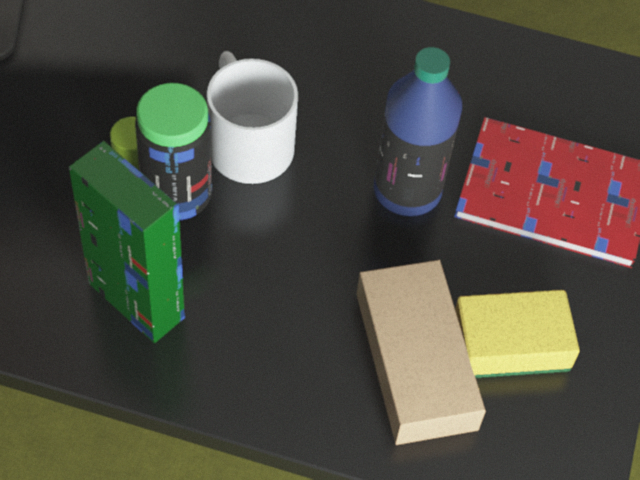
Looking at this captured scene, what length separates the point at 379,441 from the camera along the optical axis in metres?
1.215

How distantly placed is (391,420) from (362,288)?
4.96 inches

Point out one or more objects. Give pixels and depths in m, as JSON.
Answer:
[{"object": "box", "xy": [129, 240], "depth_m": 1.130}, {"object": "jar", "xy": [176, 145], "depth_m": 1.223}]

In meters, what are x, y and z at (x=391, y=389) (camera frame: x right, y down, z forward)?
(0.063, 0.131, 1.198)

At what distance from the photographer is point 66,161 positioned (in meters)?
1.357

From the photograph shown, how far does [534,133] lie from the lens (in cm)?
139.4

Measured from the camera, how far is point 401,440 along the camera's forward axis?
120.8cm

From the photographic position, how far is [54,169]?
1351mm

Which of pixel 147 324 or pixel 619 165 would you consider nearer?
pixel 147 324

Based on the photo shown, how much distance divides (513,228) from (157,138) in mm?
363

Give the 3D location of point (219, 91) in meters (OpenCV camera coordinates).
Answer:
(-0.098, -0.145, 1.339)

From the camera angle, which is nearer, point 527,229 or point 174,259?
point 174,259

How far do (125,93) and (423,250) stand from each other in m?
0.350

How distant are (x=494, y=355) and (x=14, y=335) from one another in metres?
0.437

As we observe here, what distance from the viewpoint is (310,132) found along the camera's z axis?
4.571ft

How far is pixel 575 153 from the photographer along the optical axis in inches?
54.47

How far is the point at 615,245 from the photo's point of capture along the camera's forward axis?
4.353ft
